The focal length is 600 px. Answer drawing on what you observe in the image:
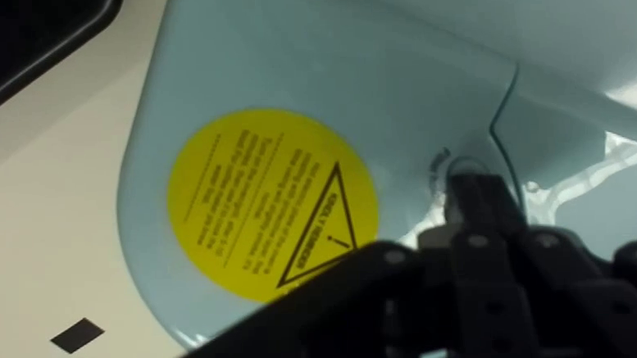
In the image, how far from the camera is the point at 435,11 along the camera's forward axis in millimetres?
159

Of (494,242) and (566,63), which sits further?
(566,63)

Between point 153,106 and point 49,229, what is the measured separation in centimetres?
30.5

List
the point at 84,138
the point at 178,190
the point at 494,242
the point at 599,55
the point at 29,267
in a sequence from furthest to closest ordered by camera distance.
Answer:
the point at 29,267 → the point at 84,138 → the point at 178,190 → the point at 599,55 → the point at 494,242

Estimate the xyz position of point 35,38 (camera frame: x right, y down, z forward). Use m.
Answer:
(-0.172, -0.086, 0.376)

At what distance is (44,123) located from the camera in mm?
410

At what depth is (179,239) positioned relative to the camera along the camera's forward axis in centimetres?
19.1

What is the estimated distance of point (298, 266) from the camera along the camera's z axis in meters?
0.187

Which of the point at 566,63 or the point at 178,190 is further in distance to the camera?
the point at 178,190

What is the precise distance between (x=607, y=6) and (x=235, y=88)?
0.104m

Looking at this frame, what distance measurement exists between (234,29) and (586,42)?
0.315 feet

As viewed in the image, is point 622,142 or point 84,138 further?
point 84,138

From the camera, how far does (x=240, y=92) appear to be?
0.170 metres

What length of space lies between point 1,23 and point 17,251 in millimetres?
163

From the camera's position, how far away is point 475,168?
0.167 meters

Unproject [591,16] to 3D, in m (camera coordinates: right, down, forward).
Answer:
(0.073, -0.044, 0.155)

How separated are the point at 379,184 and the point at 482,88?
4.0 cm

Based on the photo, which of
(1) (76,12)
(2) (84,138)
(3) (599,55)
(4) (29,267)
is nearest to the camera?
(3) (599,55)

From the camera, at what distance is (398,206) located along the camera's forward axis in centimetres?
17.4

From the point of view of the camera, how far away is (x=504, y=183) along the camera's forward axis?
0.519ft

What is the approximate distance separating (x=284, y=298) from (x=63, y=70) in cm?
33.8

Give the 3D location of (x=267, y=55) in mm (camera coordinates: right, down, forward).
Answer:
(-14, -34, 164)

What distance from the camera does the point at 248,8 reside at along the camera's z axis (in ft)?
0.526
